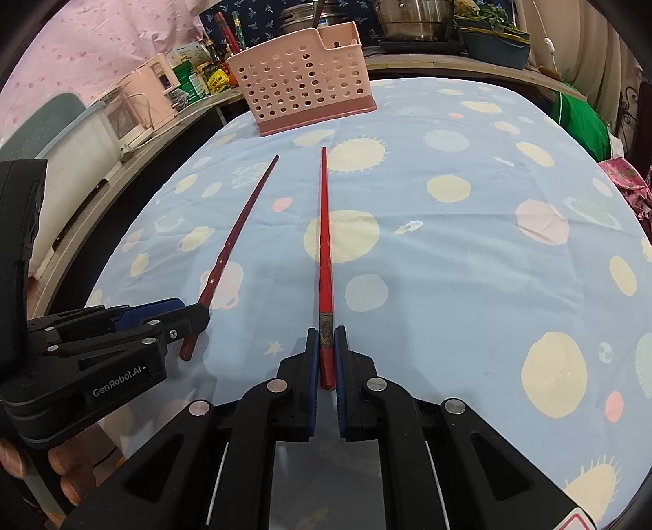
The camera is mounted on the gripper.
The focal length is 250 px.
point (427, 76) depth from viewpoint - 45.4 centimetres
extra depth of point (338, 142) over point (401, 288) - 11.9 centimetres
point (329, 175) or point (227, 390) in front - point (227, 390)
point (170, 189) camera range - 33.3 centimetres
